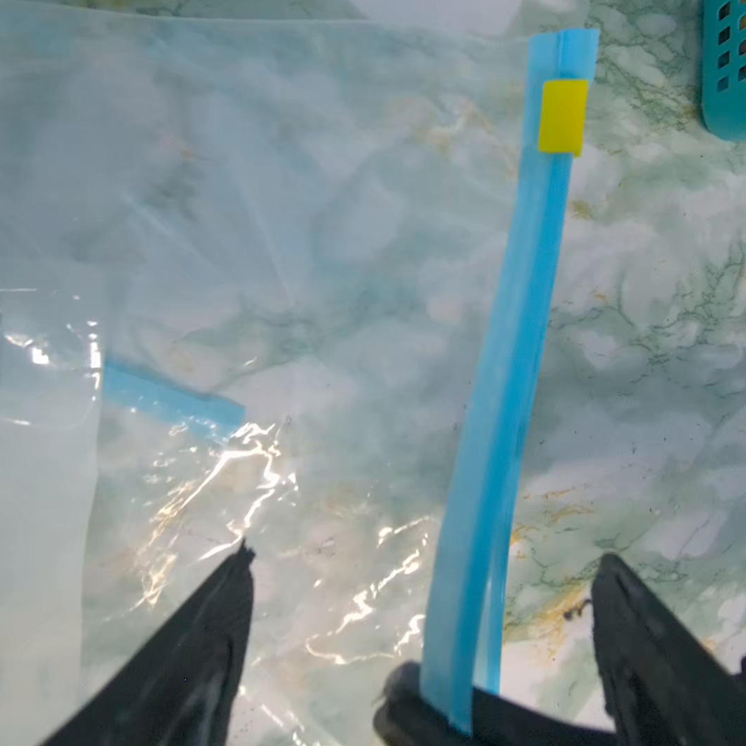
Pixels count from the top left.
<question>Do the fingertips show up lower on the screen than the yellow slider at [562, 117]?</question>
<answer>Yes.</answer>
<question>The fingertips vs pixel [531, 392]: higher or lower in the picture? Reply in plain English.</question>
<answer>In the picture, the fingertips appear lower than pixel [531, 392].</answer>
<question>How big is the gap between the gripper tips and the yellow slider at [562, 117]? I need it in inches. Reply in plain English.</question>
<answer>Straight-line range from the fingertips to the yellow slider at [562, 117]: 3.9 in.</answer>
